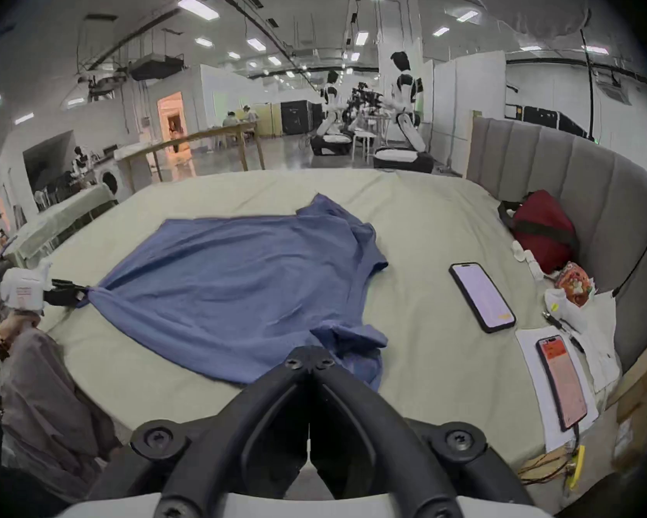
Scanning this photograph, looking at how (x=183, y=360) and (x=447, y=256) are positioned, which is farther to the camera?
(x=447, y=256)

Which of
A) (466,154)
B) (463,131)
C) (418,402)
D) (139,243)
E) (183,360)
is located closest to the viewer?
(418,402)

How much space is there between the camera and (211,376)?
0.225m

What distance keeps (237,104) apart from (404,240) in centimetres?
879.4

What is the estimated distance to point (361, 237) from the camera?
0.437 m

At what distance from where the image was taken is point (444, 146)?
282.3cm

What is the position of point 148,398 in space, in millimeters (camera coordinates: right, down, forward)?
(-220, 181, 180)

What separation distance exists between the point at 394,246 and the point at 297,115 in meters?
8.290

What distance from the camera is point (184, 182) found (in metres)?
1.052

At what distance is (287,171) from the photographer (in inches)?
41.18

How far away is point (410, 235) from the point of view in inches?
19.38

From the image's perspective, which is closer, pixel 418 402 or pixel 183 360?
pixel 418 402

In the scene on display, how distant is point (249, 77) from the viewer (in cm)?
580.7

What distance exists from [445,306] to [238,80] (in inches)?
360.45

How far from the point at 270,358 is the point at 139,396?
0.635ft

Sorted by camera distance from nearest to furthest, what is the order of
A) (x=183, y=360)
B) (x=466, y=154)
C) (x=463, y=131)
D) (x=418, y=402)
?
(x=418, y=402)
(x=183, y=360)
(x=466, y=154)
(x=463, y=131)

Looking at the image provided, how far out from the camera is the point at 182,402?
190 mm

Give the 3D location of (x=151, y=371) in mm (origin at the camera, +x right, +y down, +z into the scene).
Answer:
(-234, 157, 212)

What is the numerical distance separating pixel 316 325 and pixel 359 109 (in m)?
4.922

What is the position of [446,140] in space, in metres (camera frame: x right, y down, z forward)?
(1.920, -1.808, 2.741)

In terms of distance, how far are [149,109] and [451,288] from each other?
9.247 metres

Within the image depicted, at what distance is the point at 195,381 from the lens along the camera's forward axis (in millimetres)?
216

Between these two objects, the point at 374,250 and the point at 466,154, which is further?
the point at 466,154
